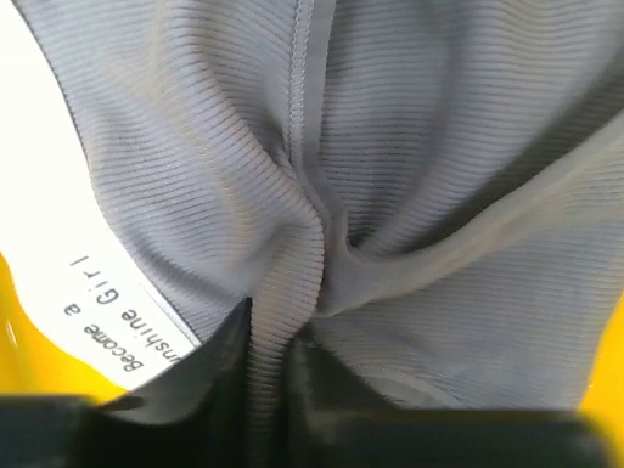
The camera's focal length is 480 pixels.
Query: Of the two, the spot at pixel column 520, row 447 and the underwear at column 414, row 145, which is closest to the camera?
Result: spot at pixel column 520, row 447
Query: Distance, the underwear at column 414, row 145 to the spot at pixel column 169, row 323 (inches)? No need to be exact.
Result: 4
Query: Can you tell how far the spot at pixel column 169, row 323 is from the camera (inches)? No need to be exact.
Result: 6
